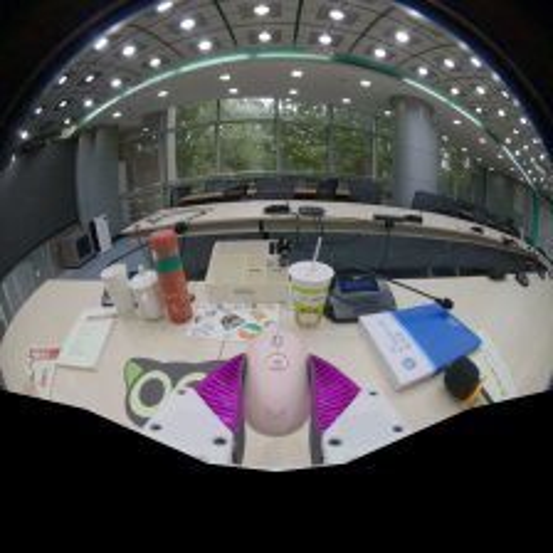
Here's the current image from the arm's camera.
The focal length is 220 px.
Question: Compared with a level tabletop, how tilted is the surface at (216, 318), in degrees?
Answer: 2

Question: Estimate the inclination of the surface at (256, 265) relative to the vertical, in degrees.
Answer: 63

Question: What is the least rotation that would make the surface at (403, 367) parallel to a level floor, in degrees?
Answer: 3

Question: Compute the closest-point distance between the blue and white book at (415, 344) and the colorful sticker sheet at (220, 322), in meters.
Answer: 0.186

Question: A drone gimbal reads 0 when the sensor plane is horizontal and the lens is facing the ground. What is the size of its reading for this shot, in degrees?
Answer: 62

